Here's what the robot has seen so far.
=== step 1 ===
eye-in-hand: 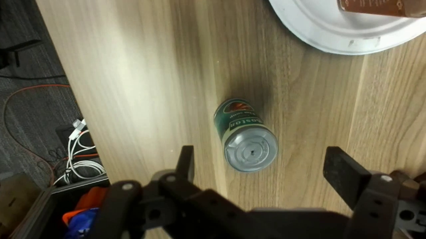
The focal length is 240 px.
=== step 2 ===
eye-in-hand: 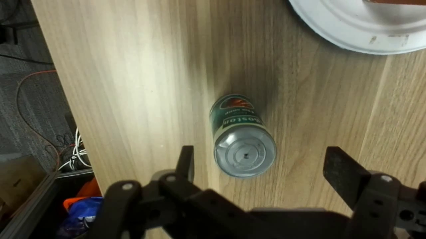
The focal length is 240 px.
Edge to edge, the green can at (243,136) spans 0.04 m.
